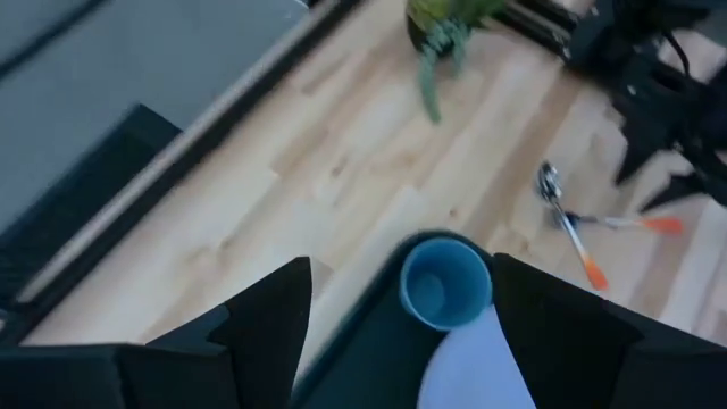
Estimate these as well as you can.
Comparing the spot at (499, 272) and the spot at (249, 209), the more distant object is the spot at (249, 209).
Checking the spot at (406, 380) against the spot at (244, 375), the farther from the camera turns out to be the spot at (406, 380).
The range from the camera to the spot at (464, 228) is 18.5 in.
The spot at (211, 223) appears at a camera distance of 17.7 in.
From the look of it, the spot at (565, 276) is 18.0 in from the camera.
Straight-line distance, the spot at (211, 223) to the spot at (249, 209): 1.9 in.
Measured point to point, the spot at (499, 272) and the spot at (565, 276) are 16.5 in apart.
The distance separating the spot at (406, 380) and the spot at (464, 228) is roughly 7.6 in.
